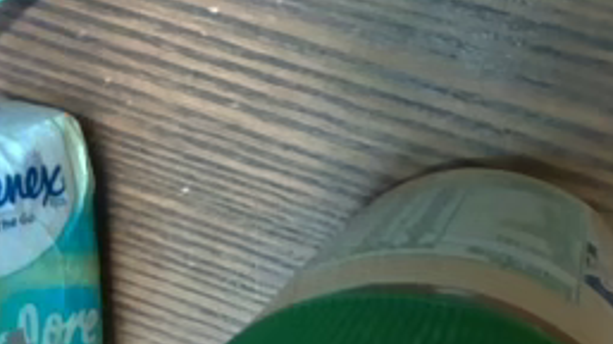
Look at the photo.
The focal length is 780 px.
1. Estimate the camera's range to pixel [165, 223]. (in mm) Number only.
171
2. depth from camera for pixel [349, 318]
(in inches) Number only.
3.1
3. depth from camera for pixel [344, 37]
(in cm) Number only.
14.7
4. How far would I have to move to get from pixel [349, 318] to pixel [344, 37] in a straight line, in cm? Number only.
7.8
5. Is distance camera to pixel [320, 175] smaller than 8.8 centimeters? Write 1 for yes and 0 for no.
0
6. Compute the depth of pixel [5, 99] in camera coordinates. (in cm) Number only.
17.8
